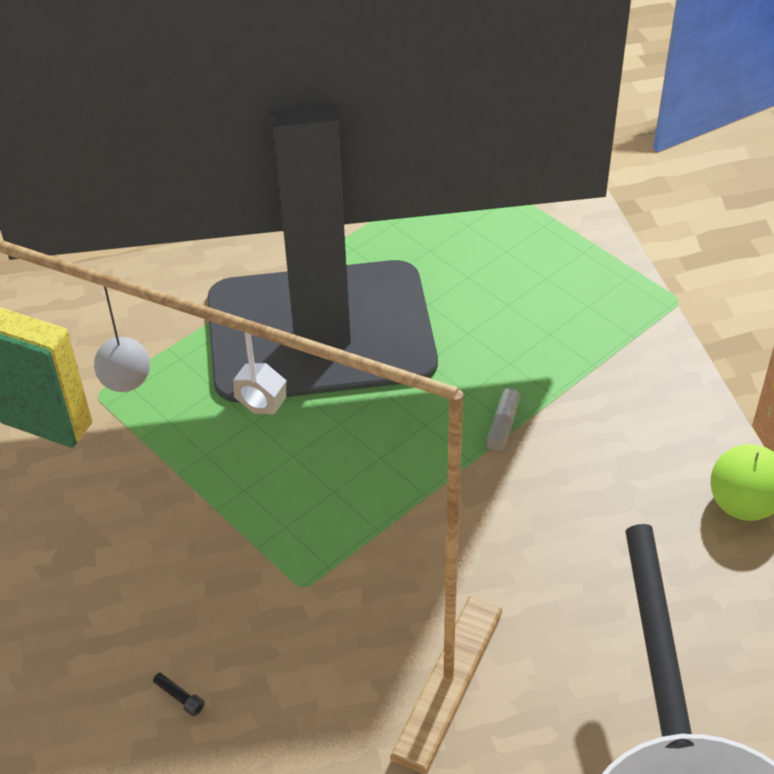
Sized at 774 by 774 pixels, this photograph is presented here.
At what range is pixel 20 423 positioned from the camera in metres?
1.062

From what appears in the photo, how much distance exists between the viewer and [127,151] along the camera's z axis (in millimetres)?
1188

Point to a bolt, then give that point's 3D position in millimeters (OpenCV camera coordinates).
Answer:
[180,695], at (-165, 246, 1102)

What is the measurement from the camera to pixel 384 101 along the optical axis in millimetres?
1187

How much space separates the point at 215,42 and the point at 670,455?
0.549 metres

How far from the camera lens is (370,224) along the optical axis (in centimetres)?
149.6

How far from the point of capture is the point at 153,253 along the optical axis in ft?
4.831

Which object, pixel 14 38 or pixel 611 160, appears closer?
pixel 14 38

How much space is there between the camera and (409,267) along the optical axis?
1.435 m

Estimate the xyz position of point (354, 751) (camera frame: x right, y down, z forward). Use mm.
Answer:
(-26, 285, 1079)

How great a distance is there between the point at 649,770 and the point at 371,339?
1.735ft

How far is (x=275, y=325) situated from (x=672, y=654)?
55.3 cm

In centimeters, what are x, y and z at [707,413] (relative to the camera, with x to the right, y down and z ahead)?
(30.3, 2.5, 130.6)

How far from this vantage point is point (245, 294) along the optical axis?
141.2 centimetres

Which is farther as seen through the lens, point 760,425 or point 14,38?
point 760,425

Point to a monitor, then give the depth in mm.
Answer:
(299, 144), 1175 mm

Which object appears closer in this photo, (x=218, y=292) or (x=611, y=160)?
(x=218, y=292)

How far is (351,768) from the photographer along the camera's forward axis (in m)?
1.070

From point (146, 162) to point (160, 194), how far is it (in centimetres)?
3.7
